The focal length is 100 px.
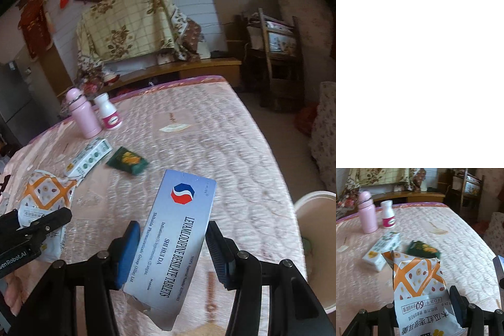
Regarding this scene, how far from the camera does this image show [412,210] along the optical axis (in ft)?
1.688

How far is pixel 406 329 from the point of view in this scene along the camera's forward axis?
2.70 inches

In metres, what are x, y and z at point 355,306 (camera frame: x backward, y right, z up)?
(-0.154, -0.147, -0.112)

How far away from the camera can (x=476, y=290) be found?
18.5 cm

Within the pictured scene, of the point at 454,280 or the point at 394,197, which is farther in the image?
the point at 394,197

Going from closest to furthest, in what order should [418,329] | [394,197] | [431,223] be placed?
[418,329] < [431,223] < [394,197]

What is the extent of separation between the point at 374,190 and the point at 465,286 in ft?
5.656

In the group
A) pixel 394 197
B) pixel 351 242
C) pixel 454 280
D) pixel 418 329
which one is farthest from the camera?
pixel 394 197

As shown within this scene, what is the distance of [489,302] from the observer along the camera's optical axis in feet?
0.522

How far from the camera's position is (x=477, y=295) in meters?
0.176

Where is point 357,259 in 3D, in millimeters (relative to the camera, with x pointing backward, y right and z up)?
(-251, -193, -17)

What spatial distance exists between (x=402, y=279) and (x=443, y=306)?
0.056 m

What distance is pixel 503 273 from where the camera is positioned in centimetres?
11.9

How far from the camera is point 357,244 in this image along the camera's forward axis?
30.1 centimetres

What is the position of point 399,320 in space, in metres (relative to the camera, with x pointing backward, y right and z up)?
(-0.070, -0.021, -0.062)

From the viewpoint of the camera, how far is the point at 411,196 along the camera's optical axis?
119.4 centimetres

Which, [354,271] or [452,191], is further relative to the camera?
[452,191]

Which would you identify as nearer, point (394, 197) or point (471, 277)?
point (471, 277)

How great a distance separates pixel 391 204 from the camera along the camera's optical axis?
319 mm

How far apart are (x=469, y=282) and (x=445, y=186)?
1.719m

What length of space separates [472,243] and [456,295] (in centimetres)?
28.1

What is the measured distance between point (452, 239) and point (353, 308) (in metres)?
0.359

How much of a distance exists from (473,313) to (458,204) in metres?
1.455
